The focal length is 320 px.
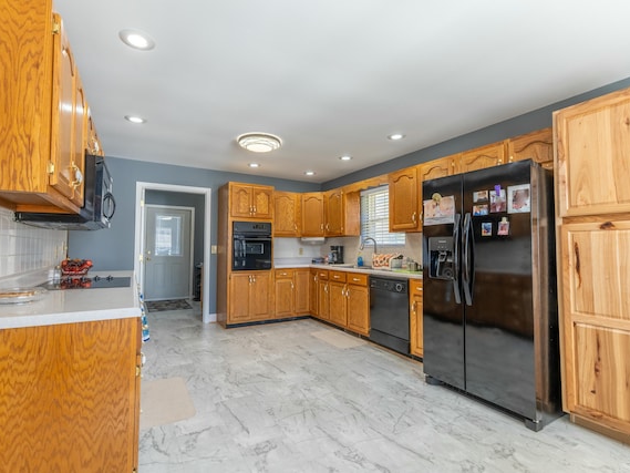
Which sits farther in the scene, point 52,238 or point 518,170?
point 52,238

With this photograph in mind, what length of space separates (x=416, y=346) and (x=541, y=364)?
1.24m

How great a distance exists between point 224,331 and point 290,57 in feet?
11.9

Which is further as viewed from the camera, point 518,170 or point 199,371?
point 199,371

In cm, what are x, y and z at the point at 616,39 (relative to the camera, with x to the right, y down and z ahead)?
(181, -119, 204)

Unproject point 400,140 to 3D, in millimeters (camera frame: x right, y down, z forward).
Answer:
(990, -1128, 3834)

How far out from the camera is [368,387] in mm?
2800

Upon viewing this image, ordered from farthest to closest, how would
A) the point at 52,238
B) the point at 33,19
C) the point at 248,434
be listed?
the point at 52,238 > the point at 248,434 > the point at 33,19

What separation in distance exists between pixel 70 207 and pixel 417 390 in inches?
111

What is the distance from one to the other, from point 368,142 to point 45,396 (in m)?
3.64

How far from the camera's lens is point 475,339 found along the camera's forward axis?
8.30 feet

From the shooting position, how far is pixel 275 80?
2.43 meters

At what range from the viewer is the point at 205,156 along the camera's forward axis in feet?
14.4

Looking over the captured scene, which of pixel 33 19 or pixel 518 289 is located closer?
pixel 33 19

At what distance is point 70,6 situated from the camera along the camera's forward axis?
1645 mm

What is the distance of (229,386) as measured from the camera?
2.75 m

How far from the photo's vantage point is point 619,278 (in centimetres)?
206

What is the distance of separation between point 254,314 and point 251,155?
2306 millimetres

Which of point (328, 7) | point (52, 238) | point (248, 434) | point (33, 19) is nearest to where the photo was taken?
point (33, 19)

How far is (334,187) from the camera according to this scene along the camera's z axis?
5903 millimetres

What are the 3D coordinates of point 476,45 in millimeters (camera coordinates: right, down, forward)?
(1001, -1185, 2061)

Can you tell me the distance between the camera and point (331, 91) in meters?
2.62

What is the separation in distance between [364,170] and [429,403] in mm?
3527
